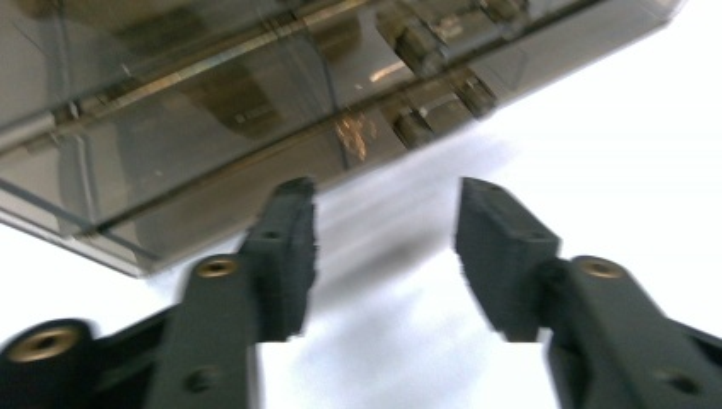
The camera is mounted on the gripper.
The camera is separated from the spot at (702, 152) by 13.0cm.
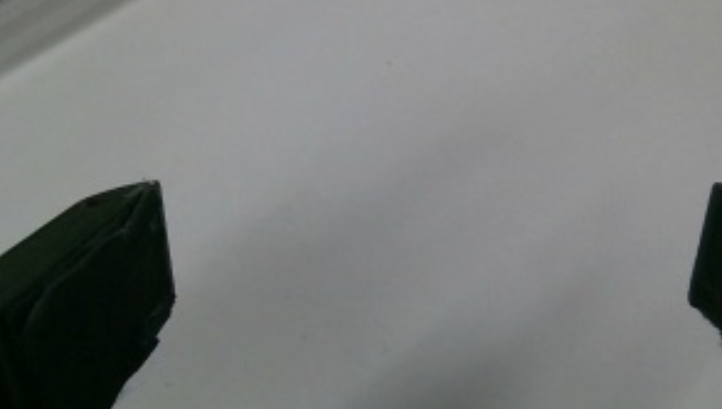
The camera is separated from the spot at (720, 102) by 17.0cm.
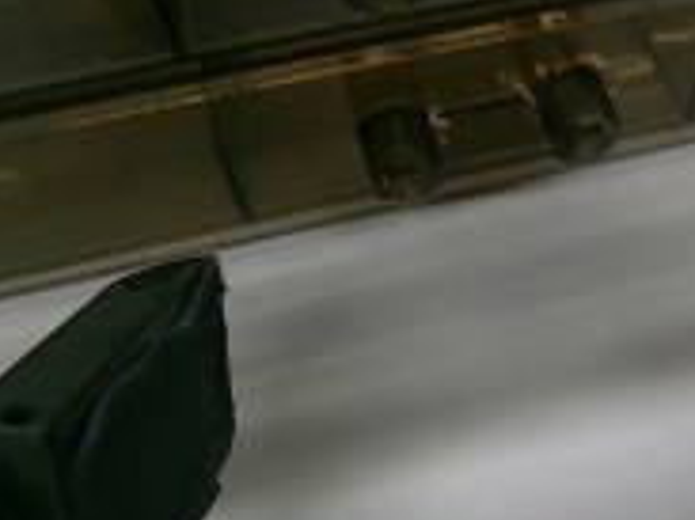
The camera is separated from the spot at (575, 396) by 11.3cm.
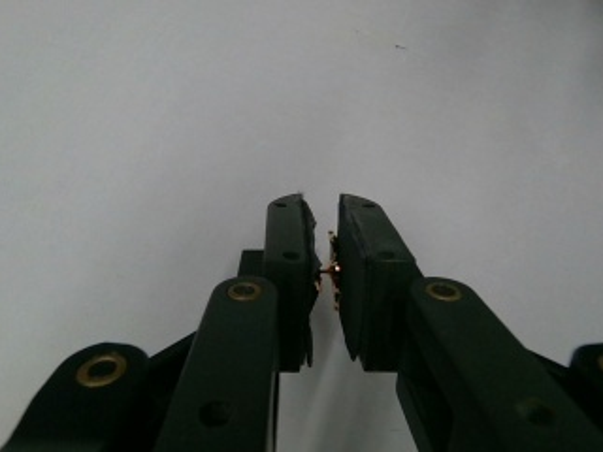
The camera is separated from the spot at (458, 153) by 14.4cm.
